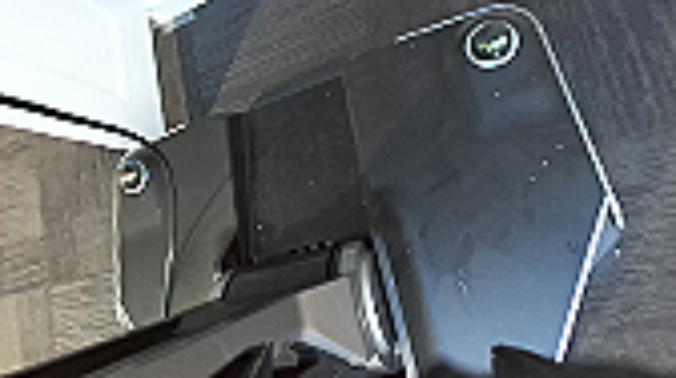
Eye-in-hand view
1. What's farther from the viewpoint: point x=452, y=122 or point x=617, y=315?
point x=617, y=315
2. What's the camera depth reading for point x=557, y=303 (m)?
~0.348 metres
3. Which of point x=537, y=307 and point x=617, y=38 is the camera farther from?
point x=617, y=38
4. From the viewpoint of this shot, is point x=66, y=22 under 1 metre away?
yes
5. Measure how far point x=66, y=22 and point x=617, y=315 are from each other. Give it in m.
~1.134 metres
